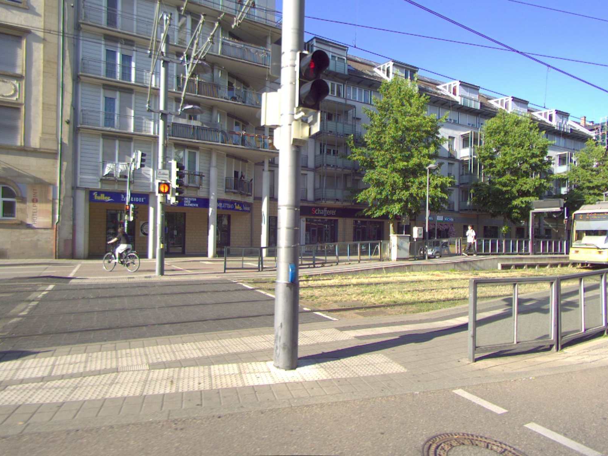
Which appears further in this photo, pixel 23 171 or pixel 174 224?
pixel 174 224

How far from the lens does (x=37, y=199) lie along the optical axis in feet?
64.6

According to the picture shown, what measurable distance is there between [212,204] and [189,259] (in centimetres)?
438

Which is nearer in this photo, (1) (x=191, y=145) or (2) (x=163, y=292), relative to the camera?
(2) (x=163, y=292)

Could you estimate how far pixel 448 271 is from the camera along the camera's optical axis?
53.5 feet

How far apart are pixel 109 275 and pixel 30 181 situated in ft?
36.7

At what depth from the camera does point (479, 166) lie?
142 ft

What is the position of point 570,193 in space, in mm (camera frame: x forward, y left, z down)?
(45383, -32013, -4019)

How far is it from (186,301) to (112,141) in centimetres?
1724

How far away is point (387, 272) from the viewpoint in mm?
14852

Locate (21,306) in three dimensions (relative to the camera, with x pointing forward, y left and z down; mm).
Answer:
(7176, 5468, 1463)

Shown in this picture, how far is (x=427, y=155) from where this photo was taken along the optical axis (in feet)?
96.9

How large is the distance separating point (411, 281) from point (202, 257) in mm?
14982

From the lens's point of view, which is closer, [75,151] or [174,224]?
[75,151]

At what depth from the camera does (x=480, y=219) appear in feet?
141

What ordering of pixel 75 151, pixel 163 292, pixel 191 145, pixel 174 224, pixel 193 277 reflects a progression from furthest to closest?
1. pixel 174 224
2. pixel 191 145
3. pixel 75 151
4. pixel 193 277
5. pixel 163 292

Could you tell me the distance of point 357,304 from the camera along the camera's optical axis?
7952mm

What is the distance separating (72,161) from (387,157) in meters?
21.5

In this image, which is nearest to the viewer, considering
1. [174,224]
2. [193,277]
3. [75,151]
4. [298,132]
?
[298,132]

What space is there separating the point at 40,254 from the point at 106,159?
604 centimetres

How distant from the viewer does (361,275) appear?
46.0 ft

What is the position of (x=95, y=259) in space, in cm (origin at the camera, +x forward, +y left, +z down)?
(2094, 1178, 170)

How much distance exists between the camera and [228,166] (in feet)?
86.8
